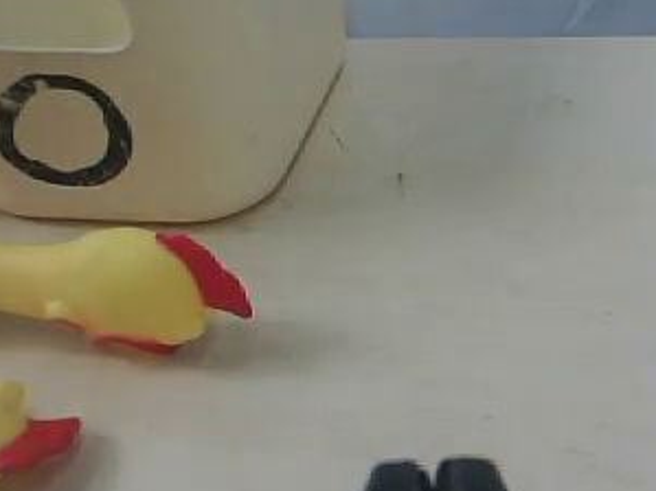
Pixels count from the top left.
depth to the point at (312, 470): 374 mm.
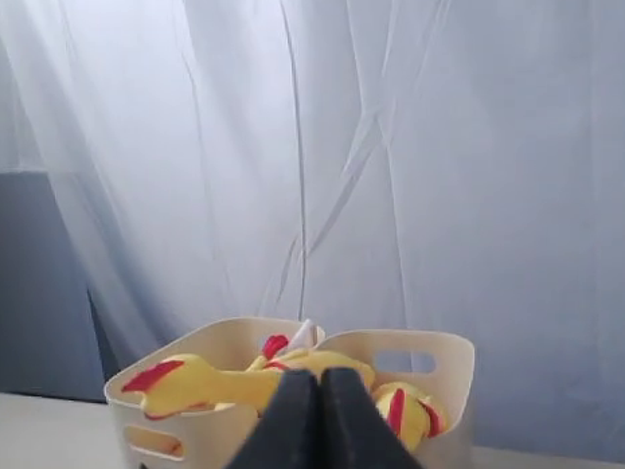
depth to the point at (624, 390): 839 mm.
